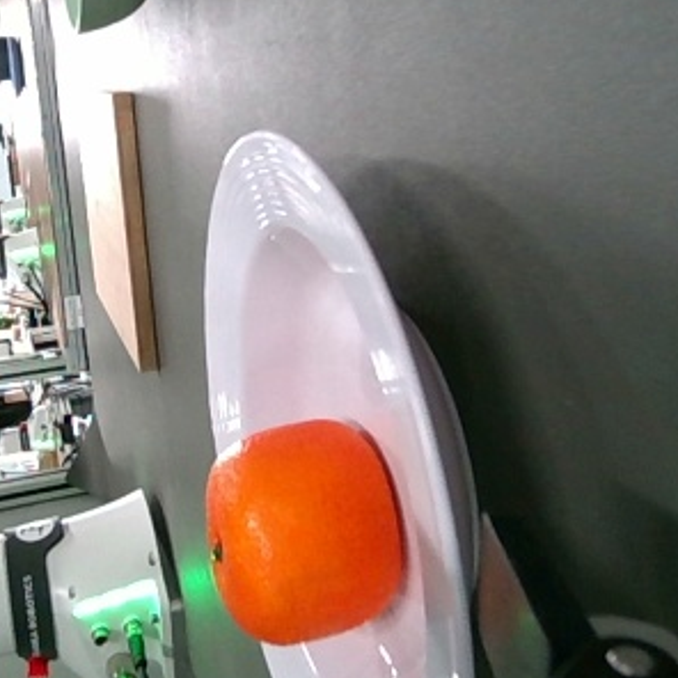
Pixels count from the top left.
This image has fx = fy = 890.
Find the cutting board @ x=108, y=122 in the image. Is the plate @ x=308, y=340 to the right or left of it?

right

To reach the orange @ x=303, y=500, which is stationary, would the cutting board @ x=108, y=122 move closer to the camera or farther from the camera?

closer

Is the orange @ x=303, y=500 under 30 mm wide?

no

i want the plate @ x=308, y=340 where the orange @ x=303, y=500 is. how far left/right, up/down and forward/back in camera terms? Report lengths in mm. A rough figure will do.

left 4 / down 42 / back 58

In the wrist camera image, which vertical direction is the orange @ x=303, y=500 from the cutting board @ x=108, y=122? Reply with down or up.

down

